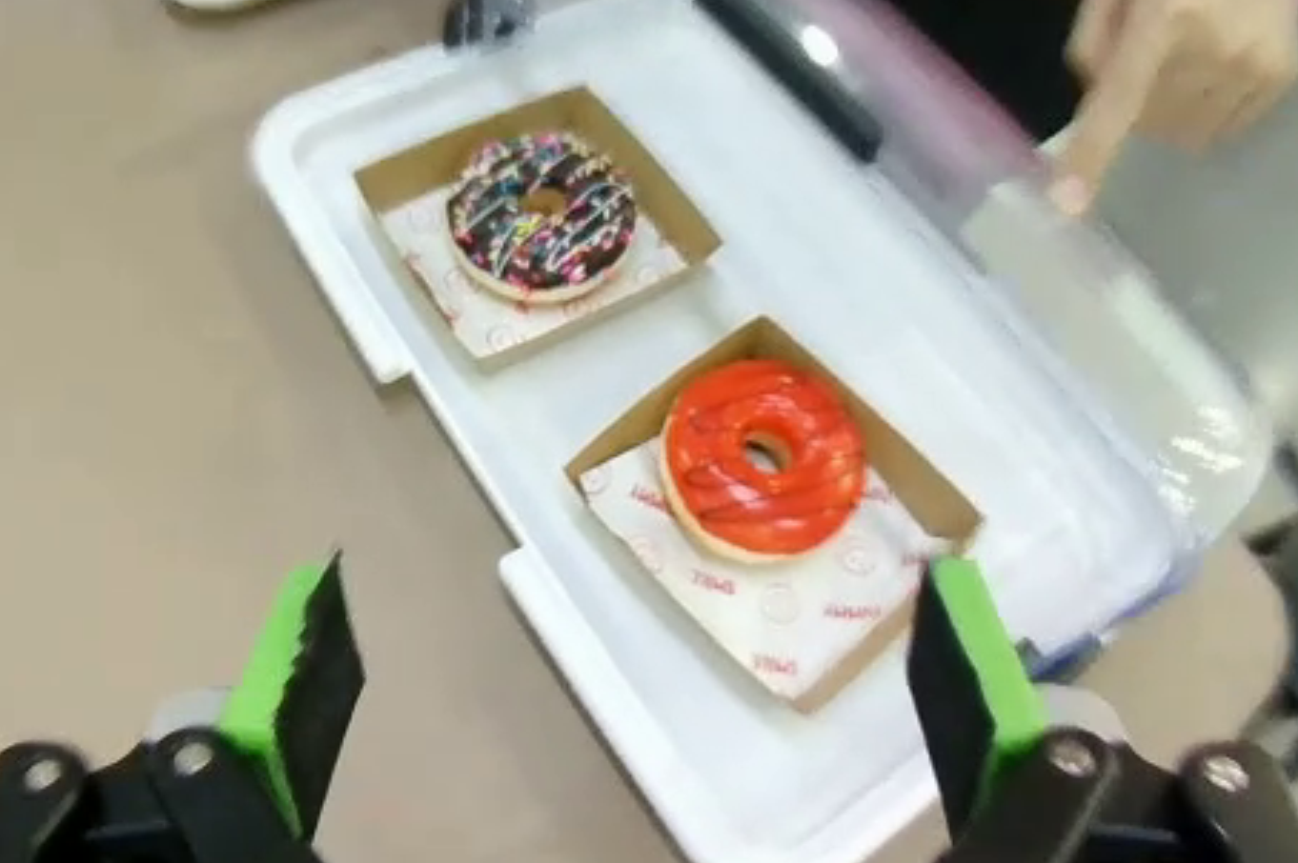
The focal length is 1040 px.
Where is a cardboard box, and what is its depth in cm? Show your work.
Pixel: (910, 487)
Endpoints: (682, 602), (874, 410)
Span in the image = √((874 − 682)² + (602 − 410)²) = 272 px
Actual span ≈ 12.3 cm
Depth = focal length × actual span / span in the image = 1040 × 12.3 / 272 = 47.0 cm
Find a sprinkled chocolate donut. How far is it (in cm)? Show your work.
Pixel: (541, 215)
Endpoints: (460, 177), (621, 257)
Span in the image = √((621 − 460)² + (257 − 177)²) = 180 px
Actual span ≈ 9.0 cm
Depth = focal length × actual span / span in the image = 1040 × 9.0 / 180 = 52.0 cm
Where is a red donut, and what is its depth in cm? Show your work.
Pixel: (744, 510)
Endpoints: (664, 461), (864, 461)
Span in the image = 864 − 664 = 200 px
Actual span ≈ 8.8 cm
Depth = focal length × actual span / span in the image = 1040 × 8.8 / 200 = 45.8 cm
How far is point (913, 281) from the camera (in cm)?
54.6
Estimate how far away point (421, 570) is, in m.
0.43
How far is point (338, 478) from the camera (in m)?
0.45
